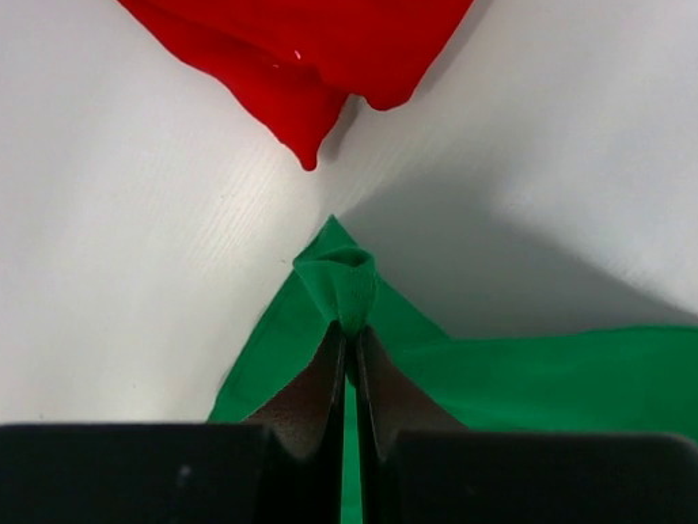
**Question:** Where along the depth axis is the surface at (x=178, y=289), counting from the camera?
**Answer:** 36.2 cm.

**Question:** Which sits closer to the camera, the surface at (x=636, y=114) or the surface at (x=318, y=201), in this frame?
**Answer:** The surface at (x=636, y=114).

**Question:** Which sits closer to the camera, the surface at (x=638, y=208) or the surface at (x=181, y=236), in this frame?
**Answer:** The surface at (x=638, y=208).

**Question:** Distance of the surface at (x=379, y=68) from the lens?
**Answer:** 26.0 cm.

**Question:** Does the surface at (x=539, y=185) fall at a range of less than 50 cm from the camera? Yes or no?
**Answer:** Yes.

